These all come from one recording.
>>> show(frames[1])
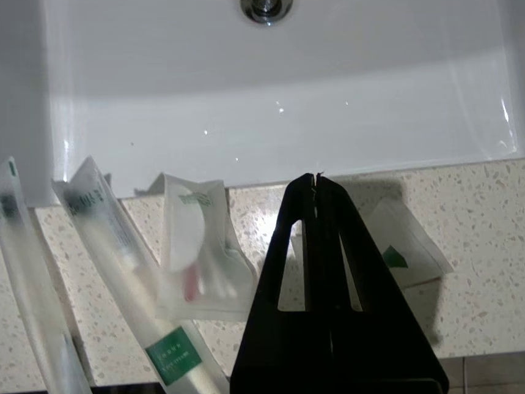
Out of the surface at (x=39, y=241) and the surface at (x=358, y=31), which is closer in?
surface at (x=39, y=241)
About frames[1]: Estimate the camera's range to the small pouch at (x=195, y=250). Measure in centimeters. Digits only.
26.4
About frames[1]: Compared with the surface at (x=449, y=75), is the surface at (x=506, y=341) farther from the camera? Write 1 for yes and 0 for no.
0
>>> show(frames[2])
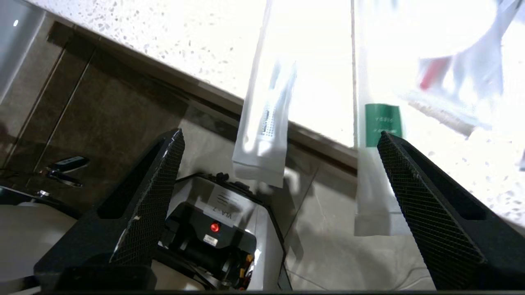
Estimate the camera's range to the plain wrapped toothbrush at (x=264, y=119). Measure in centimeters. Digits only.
18.3
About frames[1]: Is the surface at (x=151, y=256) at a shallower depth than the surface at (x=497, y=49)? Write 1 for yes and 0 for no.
1
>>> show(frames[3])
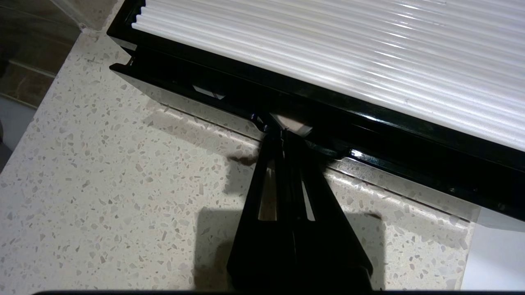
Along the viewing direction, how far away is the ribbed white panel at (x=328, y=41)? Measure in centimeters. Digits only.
11.6
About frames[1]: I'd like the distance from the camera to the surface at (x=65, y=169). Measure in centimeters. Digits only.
42.7
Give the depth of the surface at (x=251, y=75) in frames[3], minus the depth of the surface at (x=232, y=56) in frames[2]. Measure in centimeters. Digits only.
-8.3
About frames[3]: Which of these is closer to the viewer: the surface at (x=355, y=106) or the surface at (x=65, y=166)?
surface at (x=355, y=106)
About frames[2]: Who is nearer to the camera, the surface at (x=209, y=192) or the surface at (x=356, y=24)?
surface at (x=356, y=24)
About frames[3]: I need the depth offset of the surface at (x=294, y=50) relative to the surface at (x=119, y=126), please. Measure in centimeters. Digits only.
-7.8
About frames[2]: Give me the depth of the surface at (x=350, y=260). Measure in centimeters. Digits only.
99.9
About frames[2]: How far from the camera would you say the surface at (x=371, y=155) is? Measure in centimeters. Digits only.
17.5
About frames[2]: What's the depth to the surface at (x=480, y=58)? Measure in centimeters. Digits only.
17.0
